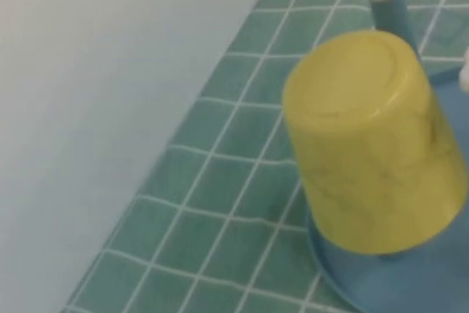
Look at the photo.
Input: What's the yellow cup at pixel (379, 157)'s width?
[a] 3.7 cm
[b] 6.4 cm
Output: b
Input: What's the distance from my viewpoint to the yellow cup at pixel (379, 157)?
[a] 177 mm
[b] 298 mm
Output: b
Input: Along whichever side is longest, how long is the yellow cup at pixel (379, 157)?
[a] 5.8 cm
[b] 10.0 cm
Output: b
